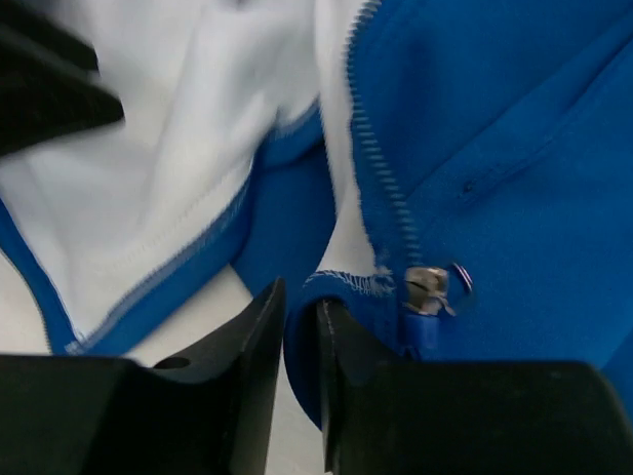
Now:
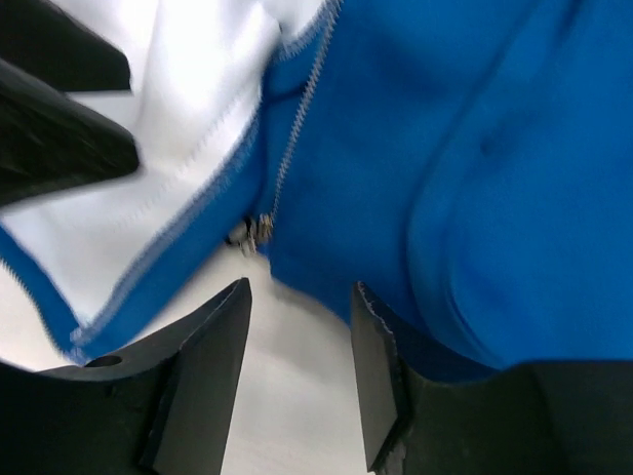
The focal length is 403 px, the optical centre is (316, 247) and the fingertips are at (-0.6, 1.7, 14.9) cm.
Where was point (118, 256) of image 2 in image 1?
[116, 287]
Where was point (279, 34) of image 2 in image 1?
[275, 118]
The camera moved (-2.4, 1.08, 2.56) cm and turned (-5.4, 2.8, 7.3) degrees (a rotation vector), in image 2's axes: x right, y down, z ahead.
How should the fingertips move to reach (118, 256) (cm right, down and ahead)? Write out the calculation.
In image 1: (116, 287)
Lens distortion: small
With the camera's turn undone = (116, 287) rotated by (5.4, -2.8, -7.3) degrees = (97, 276)
Shift in x = 97 - 118 = -21 px
Pixels from centre = 97 - 316 = -219 px
Depth = (focal length · move right - pixels from centre · move ahead) / shift = (403 · (-2.4) - (-219) · 2.56) / (-21) = (-967.2 - (-560.64)) / (-21) = -406.56 / (-21) = 19.4 cm
Right of the camera = (x - centre x) · depth / focal length = (118 - 316) · 19.4 / 403 = -9.5 cm
Down from the camera = (y - centre y) · depth / focal length = (256 - 247) · 19.4 / 403 = 0.4 cm
Offset = (right, down, depth) - fingertips = (-9.5, 0.4, 19.4) - (-0.6, 1.7, 14.9) = (-8.9, -1.3, 4.5) cm
Between the fingers? no
